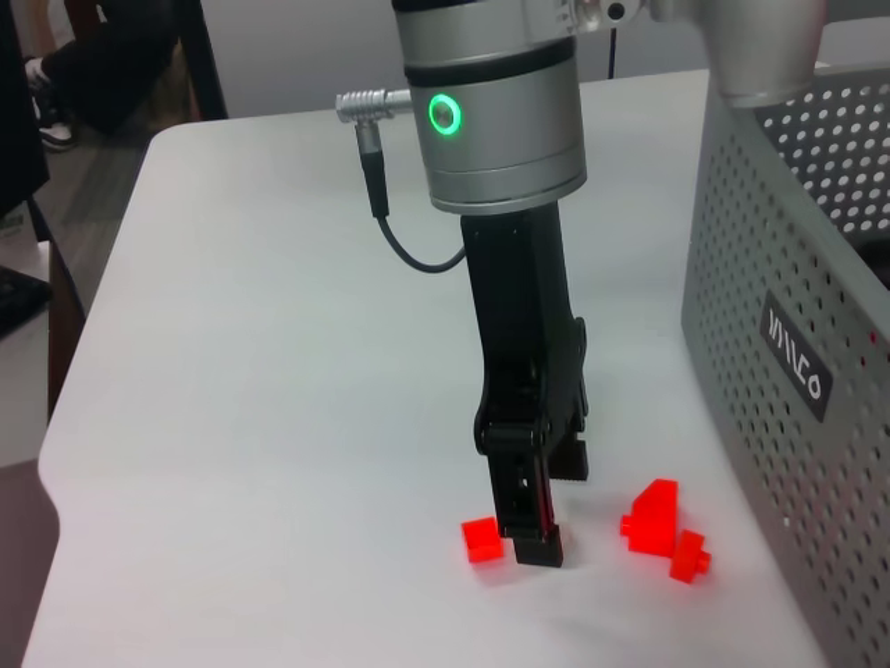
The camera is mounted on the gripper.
Along its longest axis, the red block @ (x=650, y=525) measures 3.0 centimetres.
The real width of the red block @ (x=650, y=525) is roughly 2.1 centimetres.
The estimated depth of the red block @ (x=650, y=525) from the camera is 36.8 centimetres.
